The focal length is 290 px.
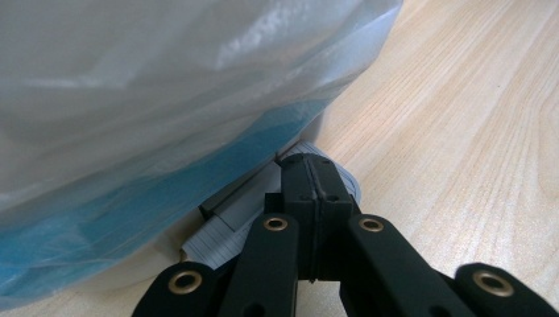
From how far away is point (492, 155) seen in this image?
14.0 cm

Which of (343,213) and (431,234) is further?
(431,234)

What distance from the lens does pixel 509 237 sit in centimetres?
11.5

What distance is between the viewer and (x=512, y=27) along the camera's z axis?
21.2cm

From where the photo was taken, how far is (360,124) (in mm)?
154

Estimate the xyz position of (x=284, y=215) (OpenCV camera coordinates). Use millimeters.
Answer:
(1, 14, 72)

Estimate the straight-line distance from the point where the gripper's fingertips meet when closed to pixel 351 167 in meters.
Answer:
0.035

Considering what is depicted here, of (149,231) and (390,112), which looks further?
(390,112)

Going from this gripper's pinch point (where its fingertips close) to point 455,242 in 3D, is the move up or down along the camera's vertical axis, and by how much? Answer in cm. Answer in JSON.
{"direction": "down", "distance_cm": 2.6}

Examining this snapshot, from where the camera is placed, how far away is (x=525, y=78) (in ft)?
0.575

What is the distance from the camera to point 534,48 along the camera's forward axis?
194 millimetres

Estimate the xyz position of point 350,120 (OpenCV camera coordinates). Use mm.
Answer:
(38, -21, 156)

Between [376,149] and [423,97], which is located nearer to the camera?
[376,149]

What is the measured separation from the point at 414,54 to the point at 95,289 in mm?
217

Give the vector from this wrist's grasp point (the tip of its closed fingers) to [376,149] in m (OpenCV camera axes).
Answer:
(0.039, -0.012, 0.030)

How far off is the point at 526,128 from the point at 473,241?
0.264 feet

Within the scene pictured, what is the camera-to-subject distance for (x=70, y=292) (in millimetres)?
104

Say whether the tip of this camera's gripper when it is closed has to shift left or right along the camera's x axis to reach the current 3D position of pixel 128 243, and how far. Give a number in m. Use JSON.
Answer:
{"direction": "left", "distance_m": 0.044}

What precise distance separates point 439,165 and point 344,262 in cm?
9.2

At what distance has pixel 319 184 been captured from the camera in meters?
0.083

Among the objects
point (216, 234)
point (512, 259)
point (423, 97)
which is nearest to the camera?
point (216, 234)

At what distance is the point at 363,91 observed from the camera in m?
0.171

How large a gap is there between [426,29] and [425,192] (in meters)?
0.146

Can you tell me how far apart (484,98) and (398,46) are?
0.066m

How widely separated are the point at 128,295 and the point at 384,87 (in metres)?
0.165

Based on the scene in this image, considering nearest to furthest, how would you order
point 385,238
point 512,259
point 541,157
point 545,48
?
point 385,238 < point 512,259 < point 541,157 < point 545,48

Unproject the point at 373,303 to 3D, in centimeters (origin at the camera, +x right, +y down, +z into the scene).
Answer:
(1.9, 2.8, 5.6)
